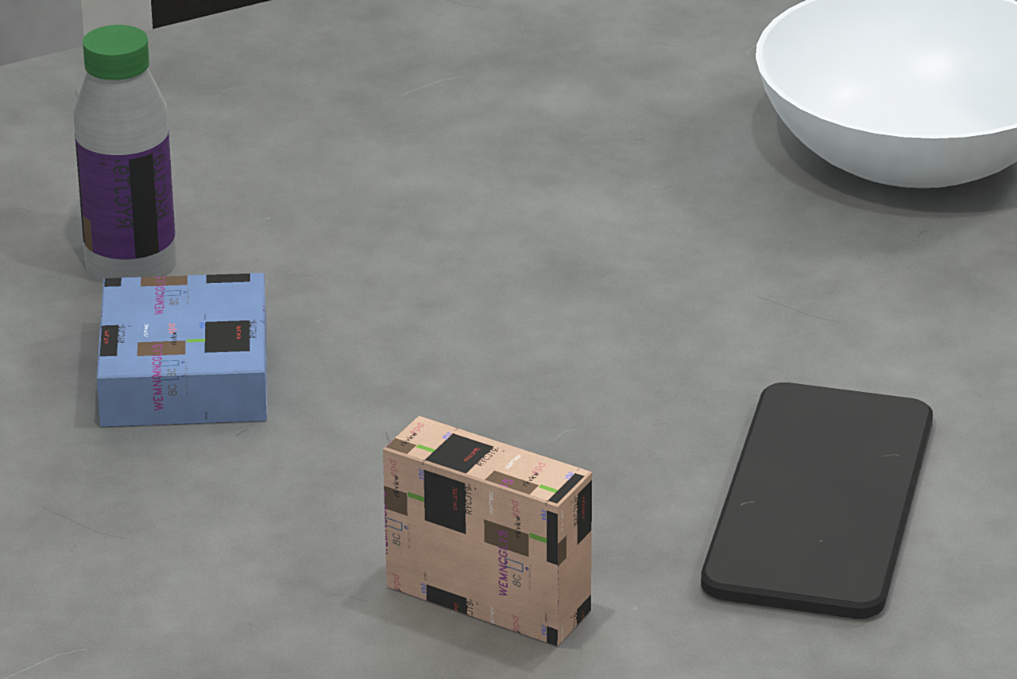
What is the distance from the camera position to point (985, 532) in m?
1.574

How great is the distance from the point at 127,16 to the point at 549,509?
1465mm

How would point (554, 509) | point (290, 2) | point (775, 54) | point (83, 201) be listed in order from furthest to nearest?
1. point (290, 2)
2. point (775, 54)
3. point (83, 201)
4. point (554, 509)

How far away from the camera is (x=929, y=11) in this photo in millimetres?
1892

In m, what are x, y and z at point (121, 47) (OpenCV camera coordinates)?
(-0.178, -0.134, 1.694)

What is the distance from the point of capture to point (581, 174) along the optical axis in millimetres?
1834

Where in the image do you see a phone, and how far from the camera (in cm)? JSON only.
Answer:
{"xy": [819, 501], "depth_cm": 158.0}

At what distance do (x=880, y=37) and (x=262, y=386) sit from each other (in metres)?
0.432

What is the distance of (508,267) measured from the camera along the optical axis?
69.27 inches

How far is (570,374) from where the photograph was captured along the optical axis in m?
1.680

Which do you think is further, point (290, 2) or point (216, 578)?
point (290, 2)

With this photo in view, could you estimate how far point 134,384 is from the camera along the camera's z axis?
1.634m

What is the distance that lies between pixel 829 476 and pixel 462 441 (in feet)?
0.595

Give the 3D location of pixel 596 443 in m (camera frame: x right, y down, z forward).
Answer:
(0.039, 0.046, 1.633)

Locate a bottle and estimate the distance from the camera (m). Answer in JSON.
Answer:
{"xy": [123, 159], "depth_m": 1.710}

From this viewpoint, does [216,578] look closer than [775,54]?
Yes

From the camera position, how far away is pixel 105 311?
1677 mm

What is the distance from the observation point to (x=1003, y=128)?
5.784ft

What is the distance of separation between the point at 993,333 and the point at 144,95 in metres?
0.409
